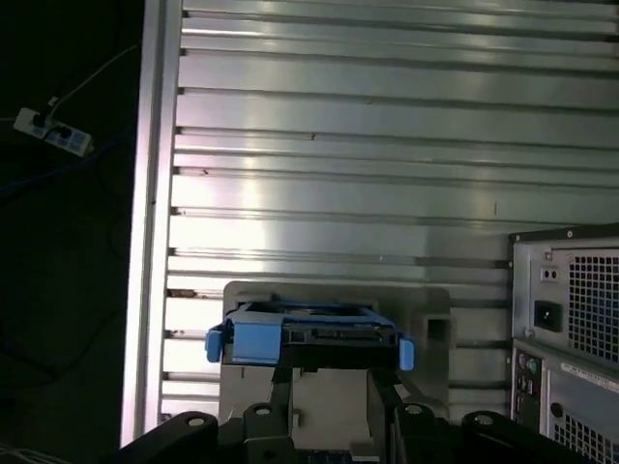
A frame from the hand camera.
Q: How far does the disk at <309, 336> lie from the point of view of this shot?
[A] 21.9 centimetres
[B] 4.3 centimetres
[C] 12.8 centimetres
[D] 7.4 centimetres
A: A
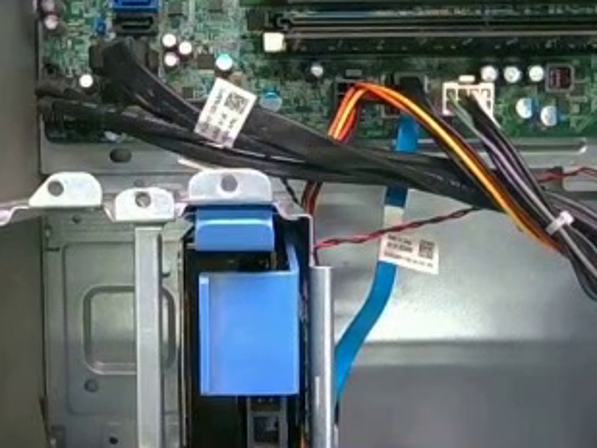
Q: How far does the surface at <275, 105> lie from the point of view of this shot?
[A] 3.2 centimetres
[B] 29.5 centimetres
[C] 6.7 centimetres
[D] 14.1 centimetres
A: B
